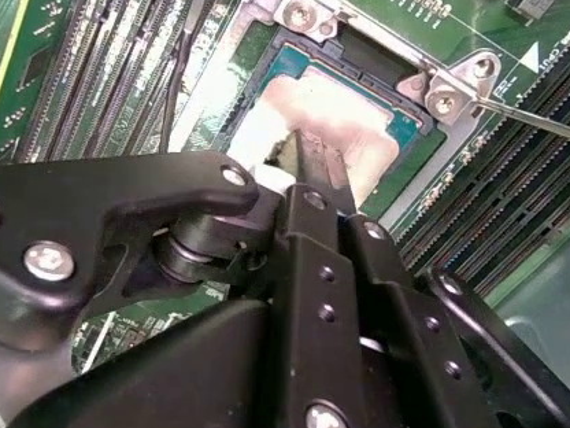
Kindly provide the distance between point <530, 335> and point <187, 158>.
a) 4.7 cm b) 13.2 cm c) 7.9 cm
b
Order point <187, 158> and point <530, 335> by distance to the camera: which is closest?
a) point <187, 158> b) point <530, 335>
a
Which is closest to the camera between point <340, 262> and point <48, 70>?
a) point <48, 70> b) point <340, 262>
b
